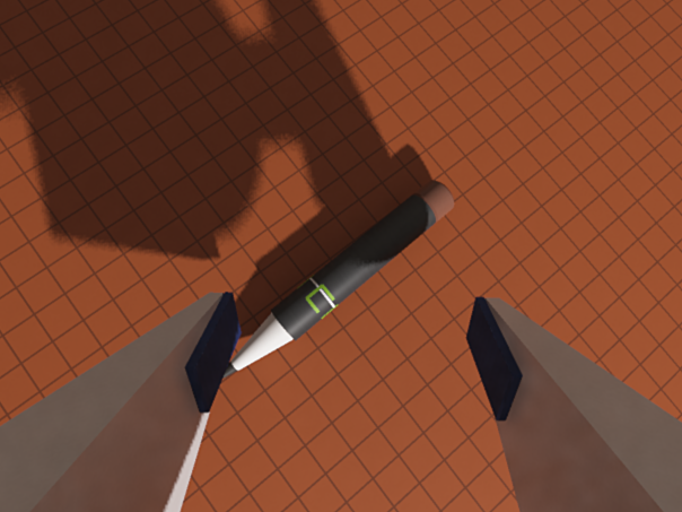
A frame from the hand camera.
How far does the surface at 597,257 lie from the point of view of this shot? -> 0.136 meters.
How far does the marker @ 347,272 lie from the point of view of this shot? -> 0.116 meters.
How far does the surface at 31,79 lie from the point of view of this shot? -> 0.133 meters.
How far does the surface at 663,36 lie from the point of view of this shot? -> 0.154 meters.
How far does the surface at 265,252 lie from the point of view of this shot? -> 0.128 meters.
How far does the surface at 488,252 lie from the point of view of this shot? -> 0.133 meters.
